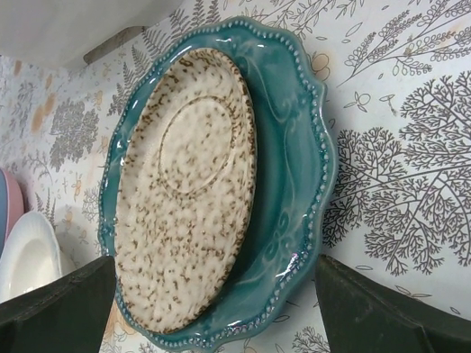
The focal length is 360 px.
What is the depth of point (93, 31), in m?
0.32
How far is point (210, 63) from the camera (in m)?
0.22
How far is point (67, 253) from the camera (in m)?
0.37
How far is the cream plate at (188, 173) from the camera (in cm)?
21.3
